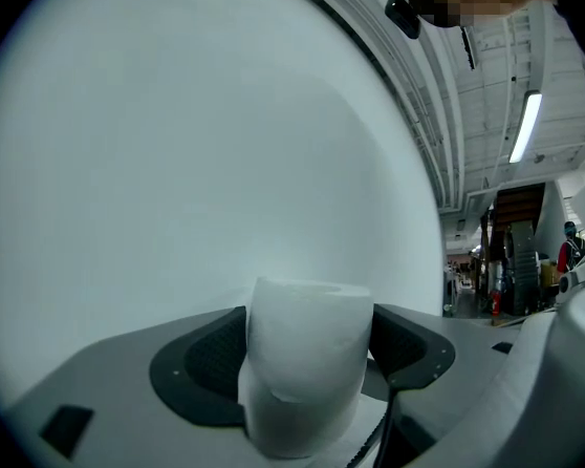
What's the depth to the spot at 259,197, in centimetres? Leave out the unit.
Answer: 13.9
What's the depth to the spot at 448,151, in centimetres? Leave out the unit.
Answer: 117.6
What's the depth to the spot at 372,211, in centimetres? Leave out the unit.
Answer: 28.8
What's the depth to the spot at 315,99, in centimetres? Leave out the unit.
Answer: 21.6
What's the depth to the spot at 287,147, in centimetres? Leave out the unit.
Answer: 16.6
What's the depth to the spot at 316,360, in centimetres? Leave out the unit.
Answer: 7.5
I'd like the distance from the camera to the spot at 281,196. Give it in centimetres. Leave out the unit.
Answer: 15.4
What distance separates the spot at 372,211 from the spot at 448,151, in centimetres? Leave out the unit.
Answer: 202.3
